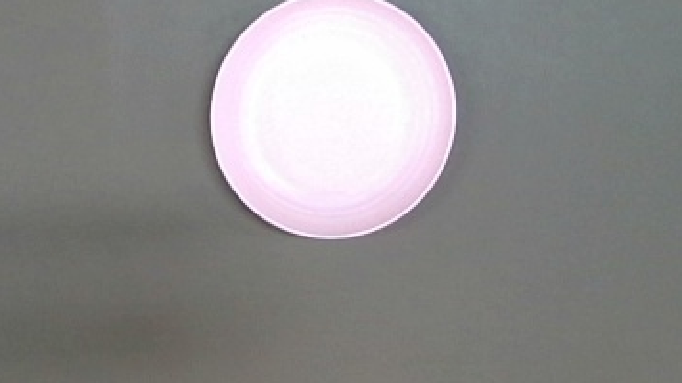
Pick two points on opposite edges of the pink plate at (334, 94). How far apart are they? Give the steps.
True size ≈ 19.7 cm
Edge pixels: (211, 114), (454, 114)
Apparent size = 454 − 211 = 243 px
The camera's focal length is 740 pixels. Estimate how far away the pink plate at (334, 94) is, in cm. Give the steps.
Depth = focal length × true size ÷ apparent size = 740 × 19.7 ÷ 243 = 60.0 cm
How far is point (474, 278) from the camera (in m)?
0.642
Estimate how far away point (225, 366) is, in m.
0.660
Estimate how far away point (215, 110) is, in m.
0.599
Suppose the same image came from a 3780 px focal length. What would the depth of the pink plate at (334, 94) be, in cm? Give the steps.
Depth = focal length × true size ÷ apparent size = 3780 × 19.7 ÷ 243 = 306.4 cm
